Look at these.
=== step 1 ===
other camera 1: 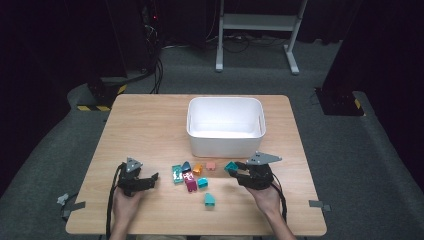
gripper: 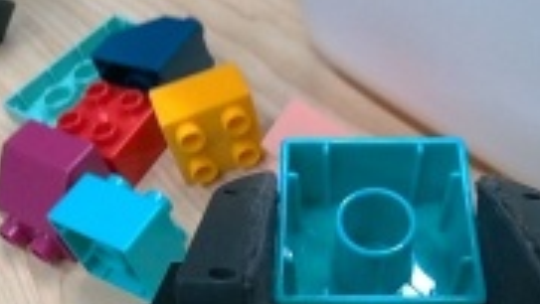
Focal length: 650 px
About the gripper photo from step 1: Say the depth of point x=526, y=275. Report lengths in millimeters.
78

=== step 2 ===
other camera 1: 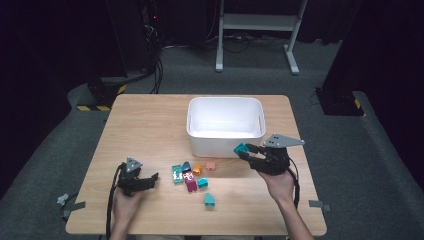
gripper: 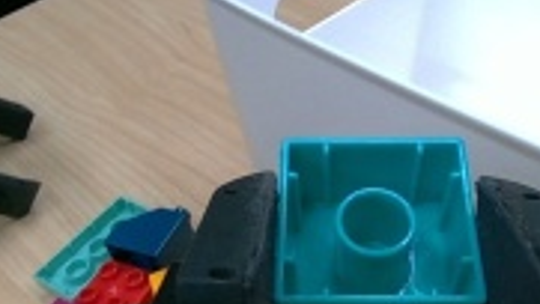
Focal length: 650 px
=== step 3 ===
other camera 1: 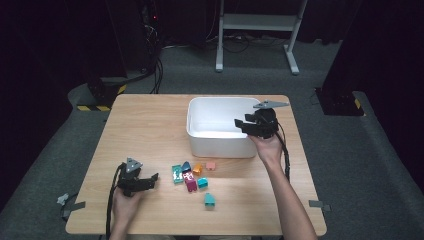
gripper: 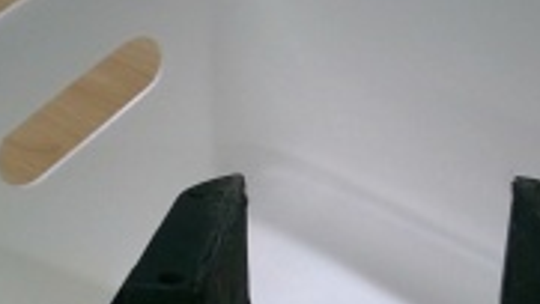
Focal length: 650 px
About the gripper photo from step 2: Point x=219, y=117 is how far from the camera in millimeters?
428

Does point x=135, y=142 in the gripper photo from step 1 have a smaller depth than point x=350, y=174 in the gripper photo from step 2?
no

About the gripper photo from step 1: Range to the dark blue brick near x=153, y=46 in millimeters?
246

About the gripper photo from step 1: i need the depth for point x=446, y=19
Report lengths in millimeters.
177

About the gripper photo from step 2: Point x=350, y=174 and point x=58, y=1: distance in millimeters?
550

